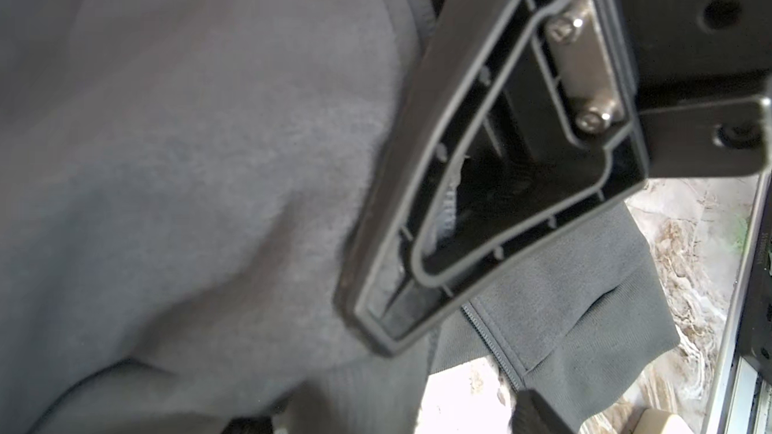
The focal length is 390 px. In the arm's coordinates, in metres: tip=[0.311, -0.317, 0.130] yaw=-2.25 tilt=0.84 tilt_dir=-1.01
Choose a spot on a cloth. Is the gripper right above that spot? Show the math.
Cloth: at (112, 162)
Where the gripper would land: (388, 423)
Error right in the image ≈ -0.058 m
Error up in the image ≈ 0.045 m
Image right, in the arm's axes = (cos(yaw), sin(yaw)) = (cos(-2.25), sin(-2.25)) = (-0.628, -0.778)
Image up, in the arm's axes = (-sin(yaw), cos(yaw)) = (0.778, -0.628)
Move = error right × image right + error up × image up = -0.058 × (-0.628, -0.778) + 0.045 × (0.778, -0.628) = (0.071, 0.017) m
Target = tip + move = (0.311, -0.317) + (0.071, 0.017) = (0.382, -0.300) m
Length of the move = √(0.071² + 0.017²) = 0.073 m
Lined up (within 0.02 m)? 0.073 ≥ 0.02, so no
